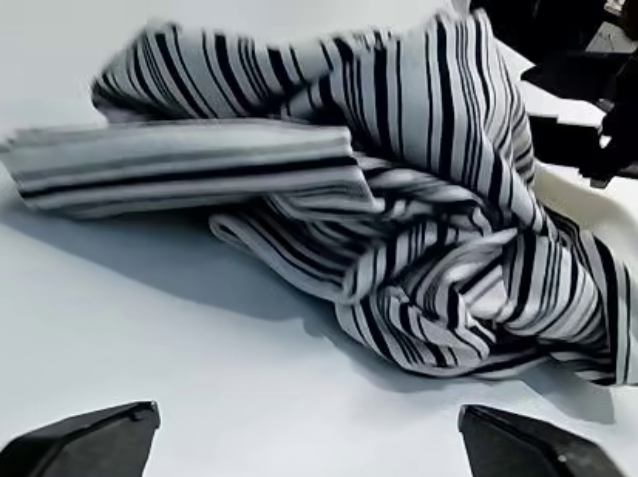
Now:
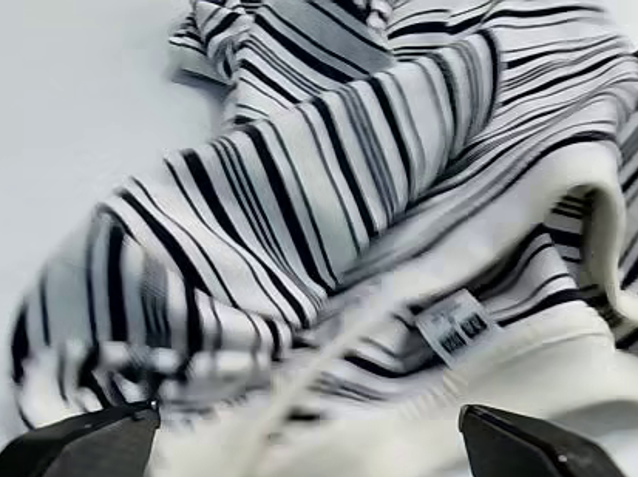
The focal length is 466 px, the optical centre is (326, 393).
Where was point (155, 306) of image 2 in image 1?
moved
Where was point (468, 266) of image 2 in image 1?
moved
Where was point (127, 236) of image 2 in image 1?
moved
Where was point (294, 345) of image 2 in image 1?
moved
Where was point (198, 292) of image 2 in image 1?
moved
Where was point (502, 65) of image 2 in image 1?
moved
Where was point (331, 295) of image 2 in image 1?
moved
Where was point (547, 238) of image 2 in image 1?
moved
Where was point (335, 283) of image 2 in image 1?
moved
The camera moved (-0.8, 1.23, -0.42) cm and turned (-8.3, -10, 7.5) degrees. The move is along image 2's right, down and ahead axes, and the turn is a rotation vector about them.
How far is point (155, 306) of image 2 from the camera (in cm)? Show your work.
Match in image 1: it moved, so can't triangulate
Estimated depth ≈ 13.0 cm
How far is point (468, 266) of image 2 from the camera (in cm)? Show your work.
Match in image 1: it moved, so can't triangulate
Estimated depth ≈ 14.4 cm
